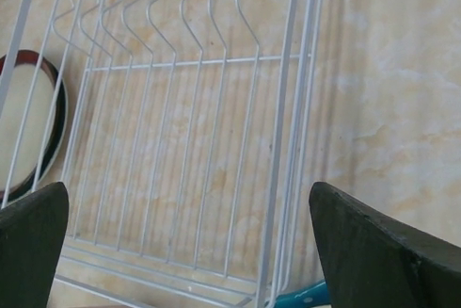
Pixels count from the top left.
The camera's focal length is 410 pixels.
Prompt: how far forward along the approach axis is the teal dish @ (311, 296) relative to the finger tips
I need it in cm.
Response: 1.9

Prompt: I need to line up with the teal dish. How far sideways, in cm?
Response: right 8.5

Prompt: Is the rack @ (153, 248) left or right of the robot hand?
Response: left

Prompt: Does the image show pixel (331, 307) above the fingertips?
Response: no

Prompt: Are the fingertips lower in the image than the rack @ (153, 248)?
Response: no

